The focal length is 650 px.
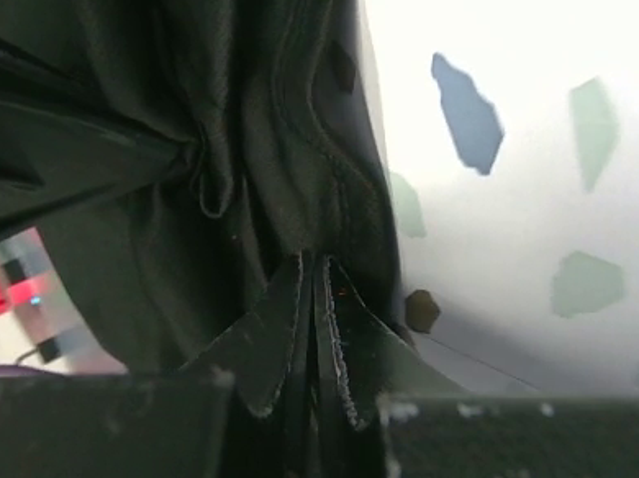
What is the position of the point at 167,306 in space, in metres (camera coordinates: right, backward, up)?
(-0.043, -0.185, -0.019)

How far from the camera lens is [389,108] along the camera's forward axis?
11.2 centimetres

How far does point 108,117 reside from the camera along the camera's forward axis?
15.8 centimetres

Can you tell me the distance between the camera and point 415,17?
0.319 feet

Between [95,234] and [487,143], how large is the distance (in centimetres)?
18.1

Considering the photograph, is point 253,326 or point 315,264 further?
point 315,264

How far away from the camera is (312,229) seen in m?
0.141

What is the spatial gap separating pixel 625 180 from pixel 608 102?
0.010 metres

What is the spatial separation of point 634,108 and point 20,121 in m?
0.130

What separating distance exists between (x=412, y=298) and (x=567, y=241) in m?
0.045

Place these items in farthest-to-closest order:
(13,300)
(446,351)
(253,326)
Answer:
(13,300) → (446,351) → (253,326)

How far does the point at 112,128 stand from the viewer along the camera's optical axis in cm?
15.9

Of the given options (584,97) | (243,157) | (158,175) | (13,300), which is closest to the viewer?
(584,97)

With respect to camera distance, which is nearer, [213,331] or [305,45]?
[305,45]

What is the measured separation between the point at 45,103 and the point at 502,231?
0.107 m

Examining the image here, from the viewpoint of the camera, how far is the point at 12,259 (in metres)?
0.754

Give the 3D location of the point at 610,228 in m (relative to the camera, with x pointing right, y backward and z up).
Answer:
(0.039, -0.085, 0.001)

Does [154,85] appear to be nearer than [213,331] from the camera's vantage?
Yes

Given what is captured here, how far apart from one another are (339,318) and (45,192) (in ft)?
0.314

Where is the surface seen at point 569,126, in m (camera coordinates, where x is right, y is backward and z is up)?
(0.033, -0.083, 0.015)

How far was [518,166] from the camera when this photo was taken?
9.3 cm

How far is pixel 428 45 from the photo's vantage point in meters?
0.097

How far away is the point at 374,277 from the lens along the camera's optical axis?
0.441 feet
